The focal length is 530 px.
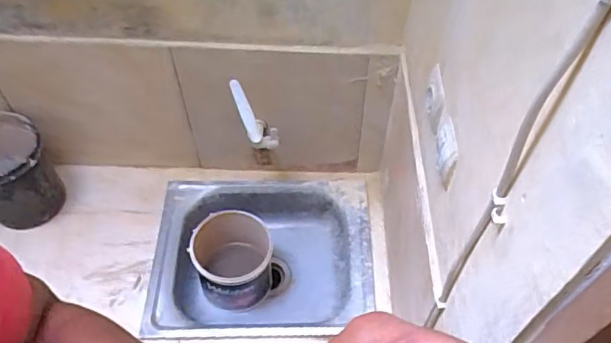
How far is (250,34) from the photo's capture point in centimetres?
105.7

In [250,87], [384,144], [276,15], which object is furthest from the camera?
[384,144]

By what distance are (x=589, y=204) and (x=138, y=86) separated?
1003 millimetres

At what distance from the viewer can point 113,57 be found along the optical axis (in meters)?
1.108

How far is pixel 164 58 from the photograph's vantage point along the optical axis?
1.108m

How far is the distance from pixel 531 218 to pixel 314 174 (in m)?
0.941

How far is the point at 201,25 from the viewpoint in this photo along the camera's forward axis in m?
1.043

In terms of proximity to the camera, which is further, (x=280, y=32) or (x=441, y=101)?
(x=280, y=32)

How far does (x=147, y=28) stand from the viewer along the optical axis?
1049mm

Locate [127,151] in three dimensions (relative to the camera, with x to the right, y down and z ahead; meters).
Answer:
(-0.431, -0.046, 1.329)

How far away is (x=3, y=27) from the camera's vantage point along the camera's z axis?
1.051 m

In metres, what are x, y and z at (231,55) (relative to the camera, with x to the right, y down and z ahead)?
(-0.147, -0.233, 1.096)

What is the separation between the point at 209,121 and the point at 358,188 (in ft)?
1.301

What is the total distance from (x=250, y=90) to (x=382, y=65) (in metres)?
0.293

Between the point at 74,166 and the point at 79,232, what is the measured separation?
0.583 ft

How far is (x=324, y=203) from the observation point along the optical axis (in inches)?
53.07

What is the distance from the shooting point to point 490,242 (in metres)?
0.556

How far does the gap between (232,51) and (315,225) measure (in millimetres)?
511

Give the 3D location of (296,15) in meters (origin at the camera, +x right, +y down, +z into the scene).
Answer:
(-0.015, -0.295, 1.025)

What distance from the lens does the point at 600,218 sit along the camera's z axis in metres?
0.345

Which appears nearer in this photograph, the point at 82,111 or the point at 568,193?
the point at 568,193

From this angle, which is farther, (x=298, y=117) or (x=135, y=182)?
(x=135, y=182)

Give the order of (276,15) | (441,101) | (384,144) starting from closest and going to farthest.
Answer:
(441,101) → (276,15) → (384,144)
